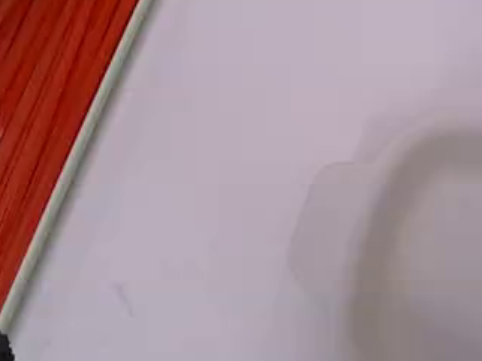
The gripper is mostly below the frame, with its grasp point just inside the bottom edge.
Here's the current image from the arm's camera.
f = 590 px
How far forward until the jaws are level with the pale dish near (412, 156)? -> 0.171m
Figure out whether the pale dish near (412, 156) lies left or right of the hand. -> right
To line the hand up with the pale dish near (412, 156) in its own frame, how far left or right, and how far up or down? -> 0.054m to the right; 0.051m down
